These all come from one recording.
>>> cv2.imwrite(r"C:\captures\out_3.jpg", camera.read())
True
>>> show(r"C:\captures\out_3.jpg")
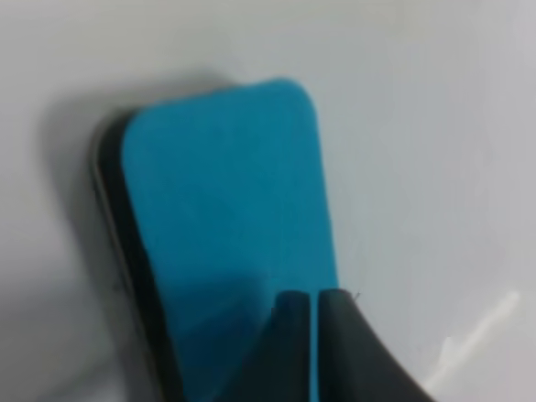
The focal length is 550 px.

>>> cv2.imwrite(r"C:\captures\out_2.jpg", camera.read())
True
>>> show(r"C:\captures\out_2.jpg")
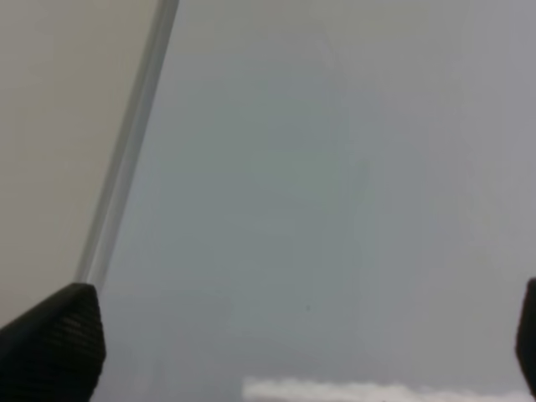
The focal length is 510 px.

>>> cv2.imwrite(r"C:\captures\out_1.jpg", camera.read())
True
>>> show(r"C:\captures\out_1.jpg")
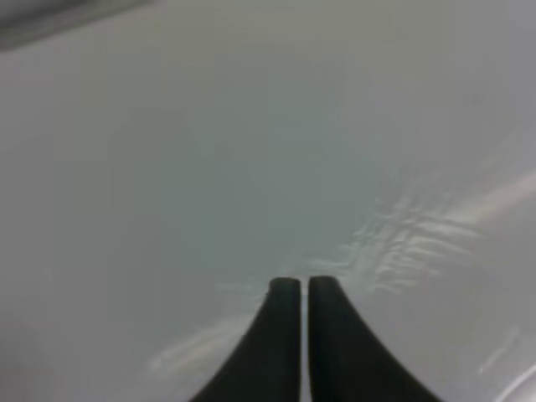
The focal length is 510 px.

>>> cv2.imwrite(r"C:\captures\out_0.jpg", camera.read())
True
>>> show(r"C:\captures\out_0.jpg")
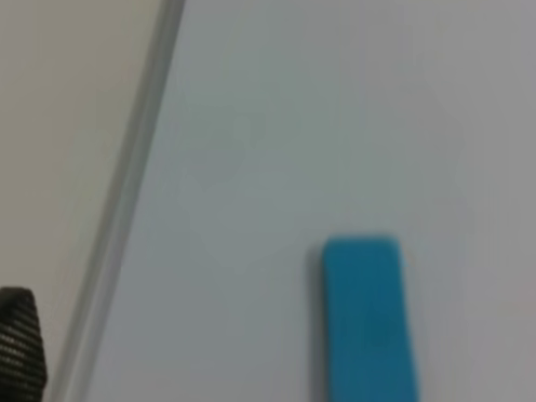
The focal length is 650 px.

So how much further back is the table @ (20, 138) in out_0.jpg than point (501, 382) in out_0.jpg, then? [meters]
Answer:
0.163
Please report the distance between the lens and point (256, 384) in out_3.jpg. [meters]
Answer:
0.084
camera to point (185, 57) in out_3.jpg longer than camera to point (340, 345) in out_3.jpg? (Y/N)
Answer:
Y
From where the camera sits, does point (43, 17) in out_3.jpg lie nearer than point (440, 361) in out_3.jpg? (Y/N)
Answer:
Y
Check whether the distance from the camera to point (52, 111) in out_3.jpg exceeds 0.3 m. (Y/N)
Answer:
N
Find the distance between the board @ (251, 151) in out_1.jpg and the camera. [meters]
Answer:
0.387
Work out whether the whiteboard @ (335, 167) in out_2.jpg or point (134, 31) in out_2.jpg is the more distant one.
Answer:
point (134, 31) in out_2.jpg
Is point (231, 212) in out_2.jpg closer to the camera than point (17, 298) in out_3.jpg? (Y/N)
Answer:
N
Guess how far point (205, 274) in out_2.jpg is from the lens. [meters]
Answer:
0.372
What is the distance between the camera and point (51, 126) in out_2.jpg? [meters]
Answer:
0.434
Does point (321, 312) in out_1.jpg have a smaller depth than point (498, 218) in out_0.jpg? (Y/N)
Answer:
Y
